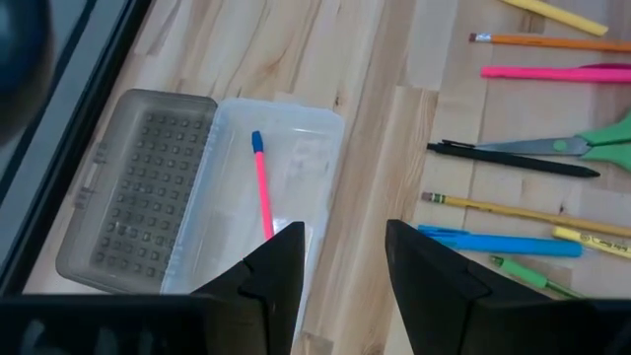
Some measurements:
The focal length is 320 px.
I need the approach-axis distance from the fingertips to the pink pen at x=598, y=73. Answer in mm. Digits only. 213
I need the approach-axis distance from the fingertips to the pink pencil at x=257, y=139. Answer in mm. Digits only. 237
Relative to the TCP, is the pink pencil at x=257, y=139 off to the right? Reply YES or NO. NO.
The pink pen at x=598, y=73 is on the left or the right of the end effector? right
